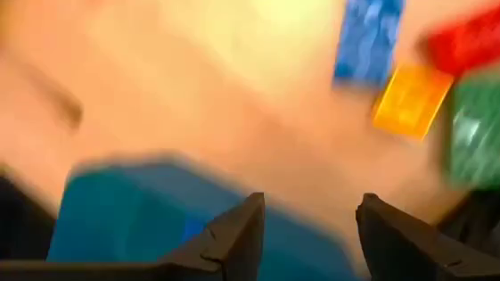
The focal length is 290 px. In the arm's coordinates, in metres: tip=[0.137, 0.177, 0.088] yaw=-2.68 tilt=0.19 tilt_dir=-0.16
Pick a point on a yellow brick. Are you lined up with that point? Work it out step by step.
Yellow brick: pixel (408, 103)
Spot straight below the gripper: (321, 146)
Gap right in the picture ≈ 0.050 m
Gap up in the picture ≈ 0.032 m
Picture right, in the arm's axes = (cos(yaw), sin(yaw)) = (cos(-2.68), sin(-2.68)) = (-0.895, -0.445)
Picture up, in the arm's axes = (-sin(yaw), cos(yaw)) = (0.445, -0.895)
Move = gap right * picture right + gap up * picture up = 0.050 * (-0.895, -0.445) + 0.032 * (0.445, -0.895) = (-0.031, -0.051) m
New position = tip + move = (0.137, 0.177) + (-0.031, -0.051) = (0.106, 0.126) m
Distance to move = sqrt((-0.031)^2 + (-0.051)^2) = 0.060 m
Lined up (within 0.02 m)? 0.060 >= 0.02, so no
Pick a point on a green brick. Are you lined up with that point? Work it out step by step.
Green brick: pixel (482, 116)
Spot straight below the gripper: (321, 146)
Gap right in the picture ≈ 0.093 m
Gap up in the picture ≈ 0.025 m
Picture right, in the arm's axes = (cos(yaw), sin(yaw)) = (cos(-2.68), sin(-2.68)) = (-0.895, -0.445)
Picture up, in the arm's axes = (-sin(yaw), cos(yaw)) = (0.445, -0.895)
Move = gap right * picture right + gap up * picture up = 0.093 * (-0.895, -0.445) + 0.025 * (0.445, -0.895) = (-0.072, -0.064) m
New position = tip + move = (0.137, 0.177) + (-0.072, -0.064) = (0.065, 0.113) m
Distance to move = sqrt((-0.072)^2 + (-0.064)^2) = 0.096 m
Lined up (within 0.02 m)? 0.096 >= 0.02, so no
